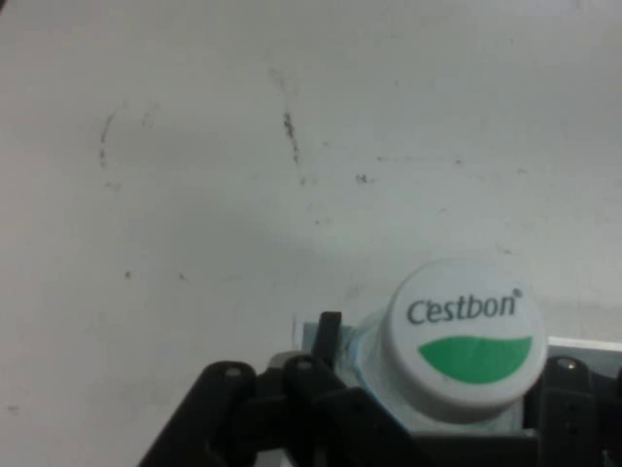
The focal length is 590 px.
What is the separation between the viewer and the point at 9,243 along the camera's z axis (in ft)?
1.121

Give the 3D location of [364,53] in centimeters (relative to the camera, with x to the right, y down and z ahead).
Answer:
(3.7, -12.6, 41.3)

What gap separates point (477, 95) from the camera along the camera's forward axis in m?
0.400

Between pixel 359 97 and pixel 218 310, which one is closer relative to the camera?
pixel 218 310

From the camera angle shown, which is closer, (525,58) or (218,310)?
(218,310)

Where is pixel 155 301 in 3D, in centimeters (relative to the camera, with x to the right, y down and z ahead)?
(-8.7, 3.8, 32.9)

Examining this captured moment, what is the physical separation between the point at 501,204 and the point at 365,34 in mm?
157

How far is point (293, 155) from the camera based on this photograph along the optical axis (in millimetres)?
374

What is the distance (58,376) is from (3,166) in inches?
5.49

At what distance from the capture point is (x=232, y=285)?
334 mm

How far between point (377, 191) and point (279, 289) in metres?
0.088

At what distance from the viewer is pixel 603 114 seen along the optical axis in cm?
39.7

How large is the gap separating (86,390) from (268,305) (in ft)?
0.339

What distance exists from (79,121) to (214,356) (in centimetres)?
18.0

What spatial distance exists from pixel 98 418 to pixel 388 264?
6.93 inches

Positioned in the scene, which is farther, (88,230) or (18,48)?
(18,48)

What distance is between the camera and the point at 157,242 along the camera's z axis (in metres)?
0.345

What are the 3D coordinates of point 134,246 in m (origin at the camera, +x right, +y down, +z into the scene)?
(-0.103, 0.008, 0.343)

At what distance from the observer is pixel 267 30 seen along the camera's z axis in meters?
0.419

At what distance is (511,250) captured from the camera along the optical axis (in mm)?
350

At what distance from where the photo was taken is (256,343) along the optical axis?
12.60 inches
